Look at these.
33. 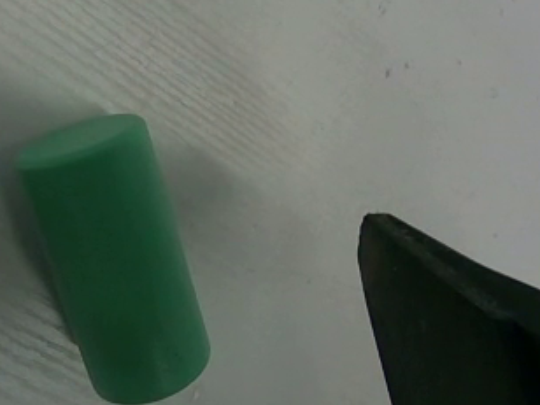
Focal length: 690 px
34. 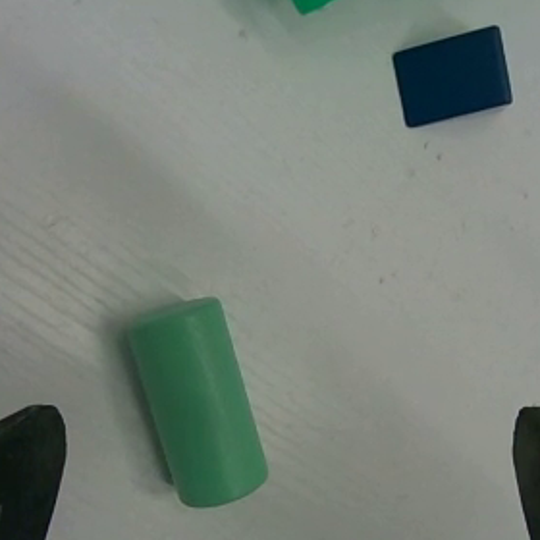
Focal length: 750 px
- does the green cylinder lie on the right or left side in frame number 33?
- left
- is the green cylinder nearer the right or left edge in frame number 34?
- left
